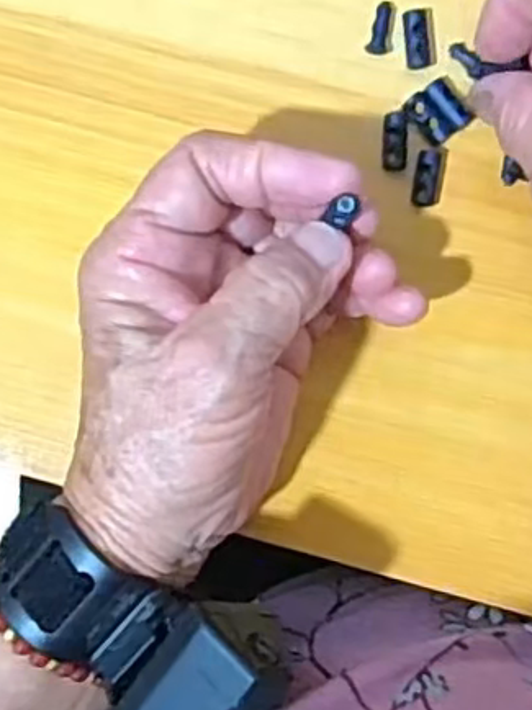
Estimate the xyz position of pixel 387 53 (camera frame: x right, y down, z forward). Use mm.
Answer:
(41, -102, 332)

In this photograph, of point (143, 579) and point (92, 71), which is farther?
point (92, 71)

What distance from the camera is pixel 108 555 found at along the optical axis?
0.921 ft

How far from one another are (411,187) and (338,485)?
108 mm

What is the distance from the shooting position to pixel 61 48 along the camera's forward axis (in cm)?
34.0

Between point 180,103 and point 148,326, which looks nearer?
point 148,326

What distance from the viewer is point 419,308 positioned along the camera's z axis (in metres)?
0.300

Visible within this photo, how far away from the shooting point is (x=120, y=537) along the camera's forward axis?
0.279m

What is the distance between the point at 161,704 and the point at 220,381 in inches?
3.83

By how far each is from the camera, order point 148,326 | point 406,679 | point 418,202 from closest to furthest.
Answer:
1. point 148,326
2. point 406,679
3. point 418,202

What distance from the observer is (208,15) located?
33.7cm

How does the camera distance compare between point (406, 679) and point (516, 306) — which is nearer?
point (406, 679)

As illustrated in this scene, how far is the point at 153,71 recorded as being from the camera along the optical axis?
34.0cm

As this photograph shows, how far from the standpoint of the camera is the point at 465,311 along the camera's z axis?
0.339 m

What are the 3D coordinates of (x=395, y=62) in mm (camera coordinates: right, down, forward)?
(44, -98, 332)

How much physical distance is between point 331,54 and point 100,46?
0.263 feet

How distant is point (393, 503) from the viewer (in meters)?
0.344

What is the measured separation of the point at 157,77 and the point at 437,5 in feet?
0.322

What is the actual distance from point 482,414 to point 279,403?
2.93 inches

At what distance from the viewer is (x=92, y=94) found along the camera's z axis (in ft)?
1.119

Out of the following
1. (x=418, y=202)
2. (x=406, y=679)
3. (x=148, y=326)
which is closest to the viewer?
(x=148, y=326)

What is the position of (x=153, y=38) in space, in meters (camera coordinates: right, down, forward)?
(-0.039, -0.109, 0.339)

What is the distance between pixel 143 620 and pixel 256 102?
17.8cm
